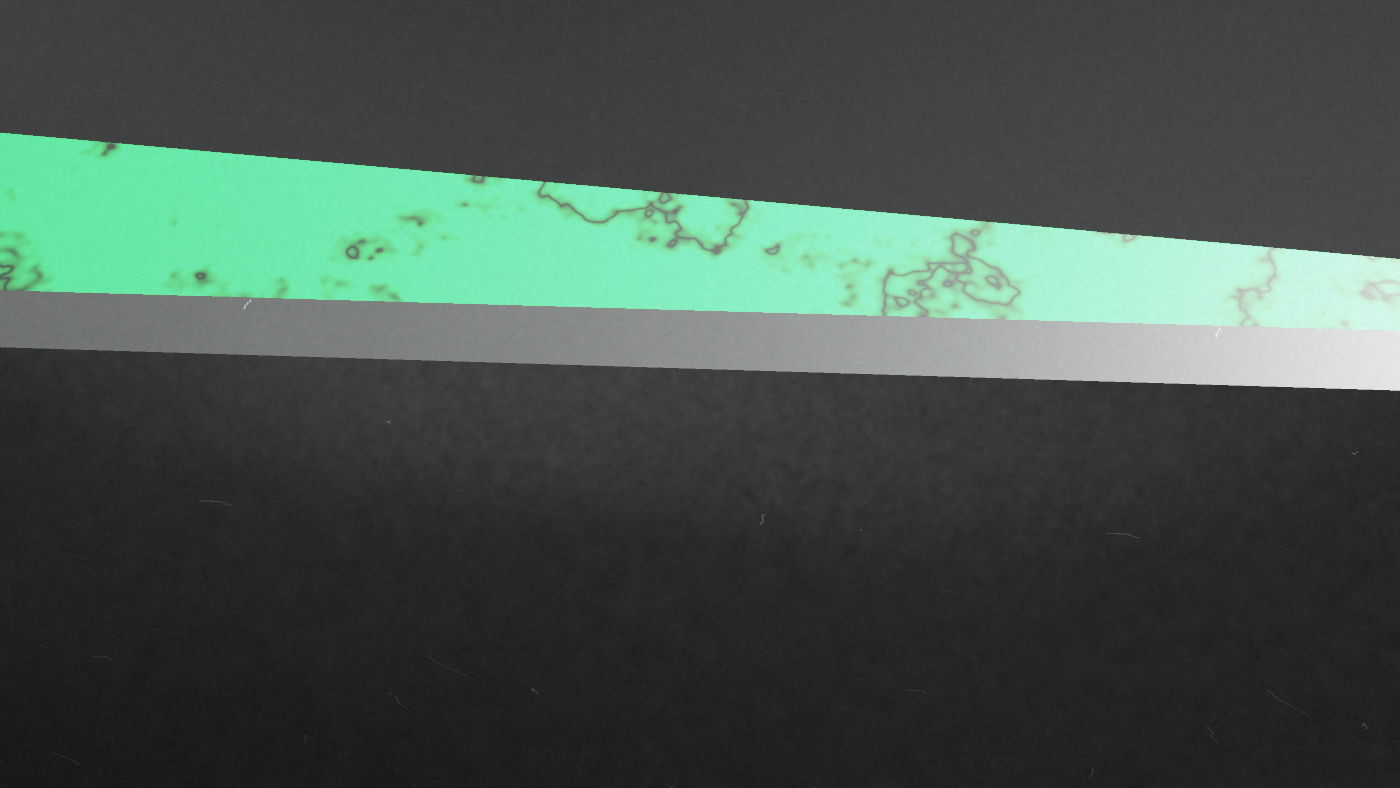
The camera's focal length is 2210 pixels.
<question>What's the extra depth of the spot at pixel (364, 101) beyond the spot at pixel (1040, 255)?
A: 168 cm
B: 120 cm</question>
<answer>B</answer>
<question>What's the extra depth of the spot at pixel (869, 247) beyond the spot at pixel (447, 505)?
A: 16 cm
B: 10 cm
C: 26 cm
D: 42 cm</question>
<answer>A</answer>
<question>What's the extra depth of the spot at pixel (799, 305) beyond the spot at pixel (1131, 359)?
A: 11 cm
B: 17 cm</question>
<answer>B</answer>
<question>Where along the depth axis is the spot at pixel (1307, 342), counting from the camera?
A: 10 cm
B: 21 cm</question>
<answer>B</answer>
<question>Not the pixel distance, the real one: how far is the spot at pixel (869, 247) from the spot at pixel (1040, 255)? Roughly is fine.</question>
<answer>3 cm</answer>
